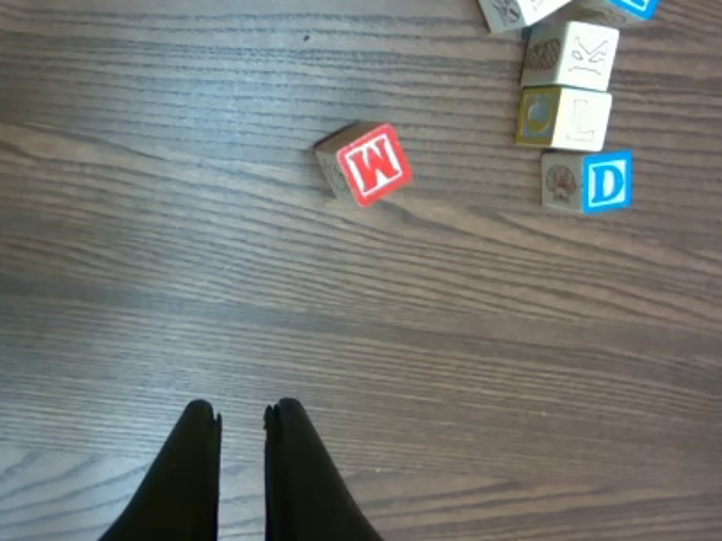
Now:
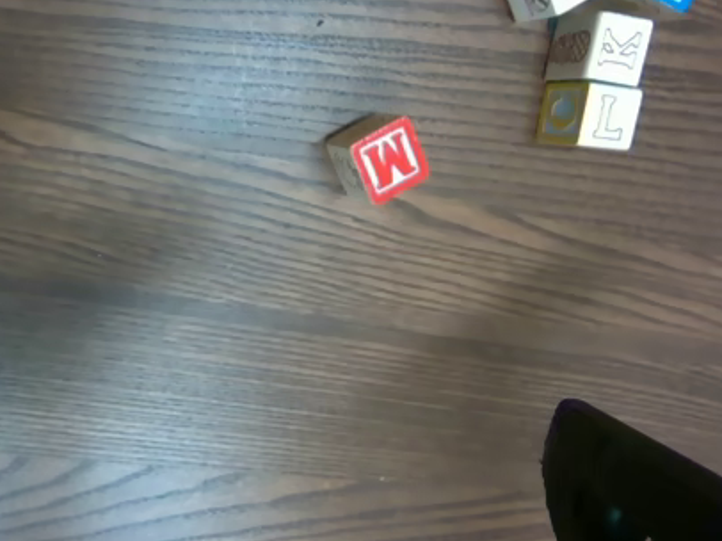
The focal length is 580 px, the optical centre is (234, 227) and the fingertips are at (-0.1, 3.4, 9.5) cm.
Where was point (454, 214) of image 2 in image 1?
[438, 214]
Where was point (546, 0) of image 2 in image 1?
[517, 12]
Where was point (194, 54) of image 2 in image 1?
[189, 69]
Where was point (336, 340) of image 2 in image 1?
[330, 337]
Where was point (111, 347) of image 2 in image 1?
[116, 346]
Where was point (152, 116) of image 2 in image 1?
[151, 128]
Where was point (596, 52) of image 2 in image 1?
[566, 59]
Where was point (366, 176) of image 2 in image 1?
[352, 180]
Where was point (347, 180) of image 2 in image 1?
[336, 184]
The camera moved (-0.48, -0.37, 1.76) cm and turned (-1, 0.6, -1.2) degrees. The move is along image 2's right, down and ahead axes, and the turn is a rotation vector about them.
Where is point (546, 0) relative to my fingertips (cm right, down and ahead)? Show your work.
Same point in image 1: (517, 12)
Lens distortion: small
With the camera's turn undone = (517, 12) rotated by (1, -0.6, 1.2) degrees = (516, 7)
Disparity in x = 516 - 546 = -30 px
Pixels from centre = 516 - 234 = 282 px
Depth = (focal length · move right - pixels from centre · move ahead) / disparity = (580 · (-0.48) - 282 · 1.76) / (-30) = (-278.4 - 496.32) / (-30) = -774.72 / (-30) = 25.8 cm
Right of the camera ≈ 14.0 cm
Down from the camera ≈ -10.2 cm
From the fingertips = (right, down, depth) - fingertips = (14.0, -10.2, 25.8) - (-0.1, 3.4, 9.5) = (14.1, -13.6, 16.3) cm
If I closed now, would that point be between the fingertips? no
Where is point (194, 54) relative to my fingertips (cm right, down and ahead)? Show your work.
Same point in image 1: (189, 69)
Lens distortion: small
With the camera's turn undone = (189, 69) rotated by (1, -0.6, 1.2) degrees = (186, 57)
Disparity in x = 186 - 194 = -8 px, too small to triangulate
Depth by eye ≈ 25.6 cm
Right of the camera = (x - centre x) · depth / focal length = (194 - 234) · 25.6 / 580 = -1.8 cm
Down from the camera = (y - centre y) · depth / focal length = (54 - 227) · 25.6 / 580 = -7.6 cm
From the fingertips = (right, down, depth) - fingertips = (-1.8, -7.6, 25.6) - (-0.1, 3.4, 9.5) = (-1.7, -11.0, 16.1) cm
If I closed now, would that point be between the fingertips? no
